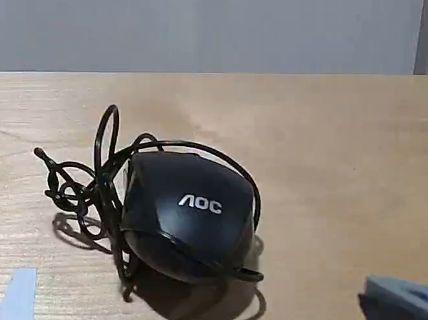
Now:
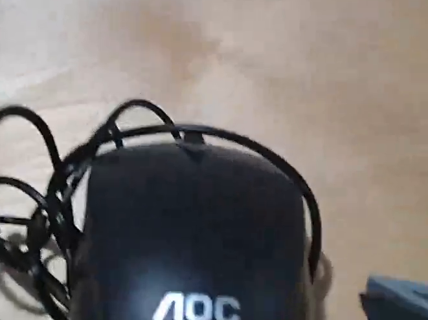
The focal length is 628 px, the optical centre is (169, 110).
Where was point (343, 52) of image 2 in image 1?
[288, 141]
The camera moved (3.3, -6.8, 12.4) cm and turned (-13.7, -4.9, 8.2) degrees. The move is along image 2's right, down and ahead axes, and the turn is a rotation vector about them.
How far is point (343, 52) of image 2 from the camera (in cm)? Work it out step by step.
In image 1: (288, 141)
Lens distortion: small
Corrected for the turn = (288, 141) rotated by (13.7, 4.9, -8.2) degrees = (340, -33)
Parallax in y = -33 − 52 = -85 px
Pixels from centre = -33 − 110 = -143 px
Depth = (focal length × move down − pixels from centre × move ahead) / parallax = (628 × (-6.8) − (-143) × 12.4) / (-85) = (-4270.4 − (-1773.2)) / (-85) = -2497.2 / (-85) = 29.4 cm
